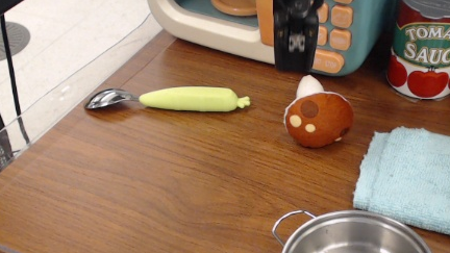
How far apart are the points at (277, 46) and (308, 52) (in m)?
0.022
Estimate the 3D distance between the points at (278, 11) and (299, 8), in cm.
9.4
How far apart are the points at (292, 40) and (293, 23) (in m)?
0.011
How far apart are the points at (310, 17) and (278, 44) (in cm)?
2.7
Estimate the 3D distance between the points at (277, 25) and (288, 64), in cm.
4.1
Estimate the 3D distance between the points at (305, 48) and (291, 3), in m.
0.036
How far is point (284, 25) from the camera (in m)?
0.404
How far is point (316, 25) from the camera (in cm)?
40.5
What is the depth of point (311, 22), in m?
0.405
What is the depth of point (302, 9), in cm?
38.9
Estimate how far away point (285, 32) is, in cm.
40.9
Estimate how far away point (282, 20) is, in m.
0.405
